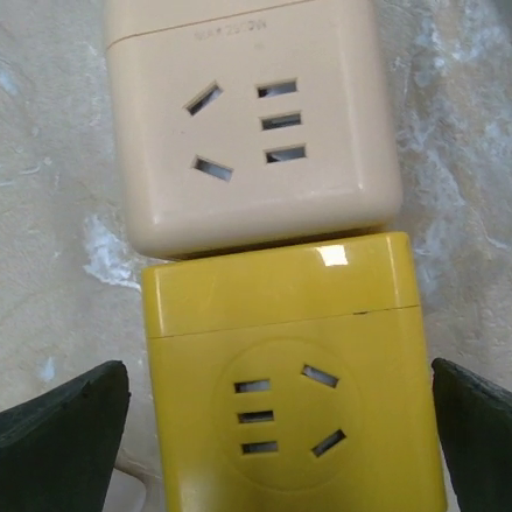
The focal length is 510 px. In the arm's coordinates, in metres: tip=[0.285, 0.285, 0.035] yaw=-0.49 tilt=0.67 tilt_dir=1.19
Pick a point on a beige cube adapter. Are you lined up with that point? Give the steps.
Beige cube adapter: pixel (253, 119)
Spot straight below the gripper: (279, 376)
Error right in the image ≈ 0.000 m
Error up in the image ≈ 0.064 m
Image right, in the arm's axes = (cos(yaw), sin(yaw)) = (cos(-0.49), sin(-0.49)) = (0.882, -0.471)
Image up, in the arm's axes = (-sin(yaw), cos(yaw)) = (0.471, 0.882)
Move = error right × image right + error up × image up = 0.000 × (0.882, -0.471) + 0.064 × (0.471, 0.882) = (0.030, 0.056) m
Target = tip + move = (0.285, 0.285) + (0.030, 0.056) = (0.315, 0.341) m
Distance to move = √(0.030² + 0.056²) = 0.064 m
Lined up (within 0.02 m)? 0.064 ≥ 0.02, so no
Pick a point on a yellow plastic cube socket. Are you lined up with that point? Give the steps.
Yellow plastic cube socket: pixel (288, 355)
Spot straight below the gripper: (279, 376)
Error right in the image ≈ 0.007 m
Error up in the image ≈ 0.019 m
Image right, in the arm's axes = (cos(yaw), sin(yaw)) = (cos(-0.49), sin(-0.49)) = (0.882, -0.471)
Image up, in the arm's axes = (-sin(yaw), cos(yaw)) = (0.471, 0.882)
Move = error right × image right + error up × image up = 0.007 × (0.882, -0.471) + 0.019 × (0.471, 0.882) = (0.015, 0.013) m
Target = tip + move = (0.285, 0.285) + (0.015, 0.013) = (0.300, 0.298) m
Distance to move = √(0.015² + 0.013²) = 0.01985 m
Lined up (within 0.02 m)? 0.01985 < 0.02, so yes
